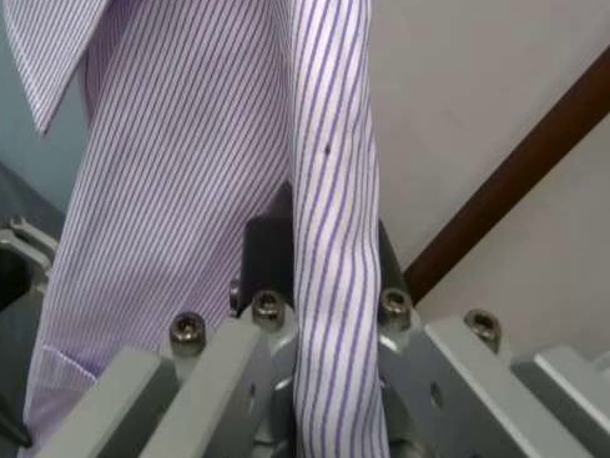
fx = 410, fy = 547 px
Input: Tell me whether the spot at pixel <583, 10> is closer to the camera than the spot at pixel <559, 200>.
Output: yes
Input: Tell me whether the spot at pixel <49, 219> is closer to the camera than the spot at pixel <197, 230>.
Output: no
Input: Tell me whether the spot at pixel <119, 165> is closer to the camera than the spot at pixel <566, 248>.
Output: yes
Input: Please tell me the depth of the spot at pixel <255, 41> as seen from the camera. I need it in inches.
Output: The camera depth at the spot at pixel <255, 41> is 6.1 in.
